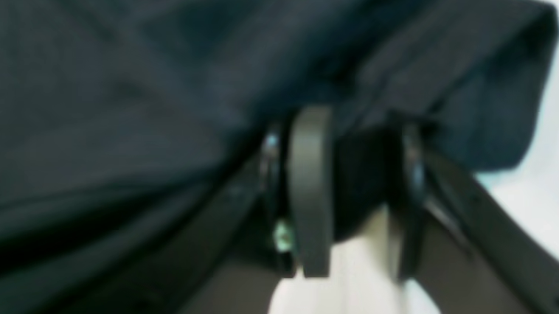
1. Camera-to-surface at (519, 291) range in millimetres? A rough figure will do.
53 millimetres
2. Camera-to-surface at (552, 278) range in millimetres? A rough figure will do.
54 millimetres
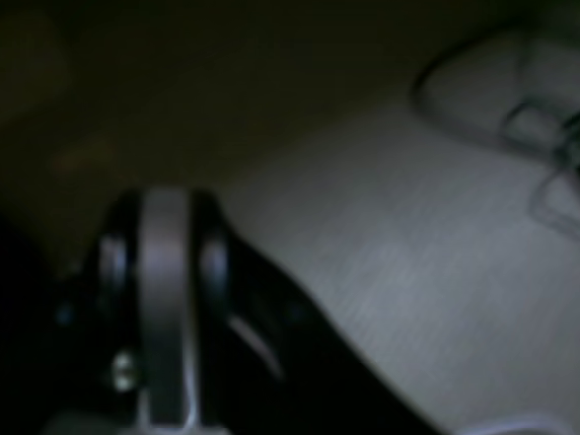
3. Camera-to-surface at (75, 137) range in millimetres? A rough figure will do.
755 millimetres
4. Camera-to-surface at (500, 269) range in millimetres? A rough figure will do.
736 millimetres
